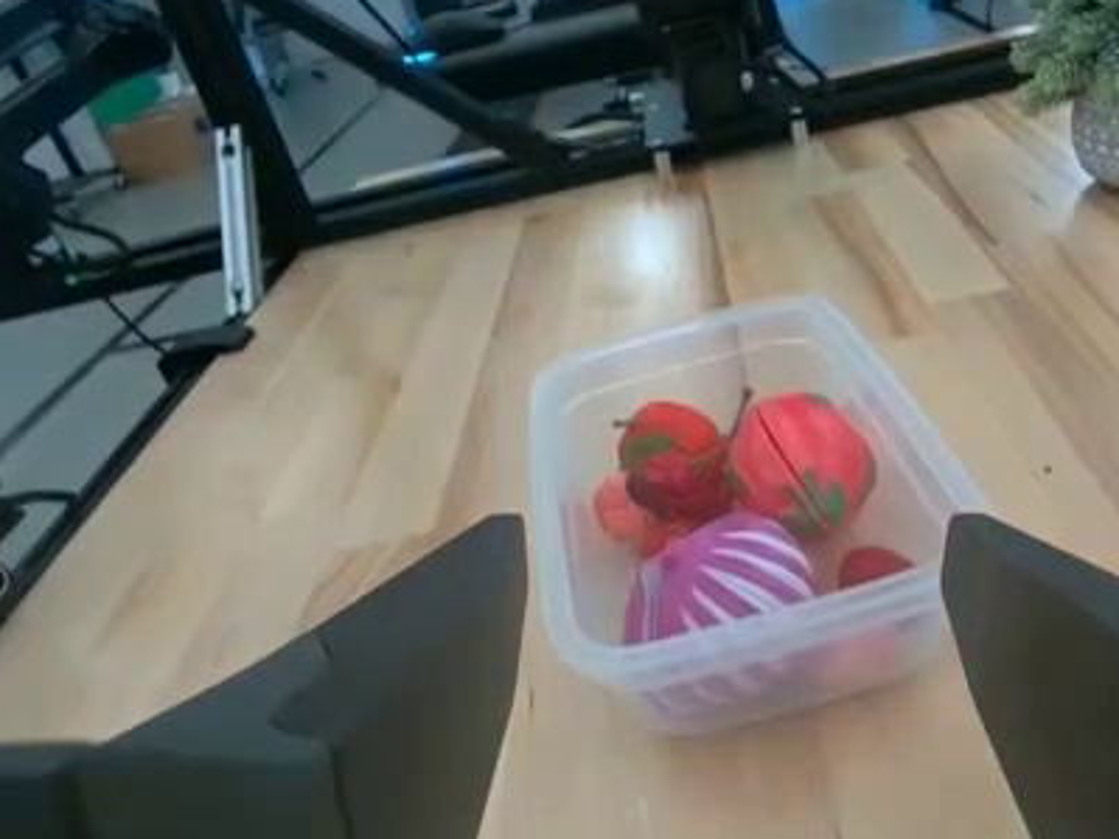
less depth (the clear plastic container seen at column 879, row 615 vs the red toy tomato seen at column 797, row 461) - The clear plastic container.
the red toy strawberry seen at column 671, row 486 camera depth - 30.4 cm.
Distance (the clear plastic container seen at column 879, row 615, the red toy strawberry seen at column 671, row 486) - 9.8 cm.
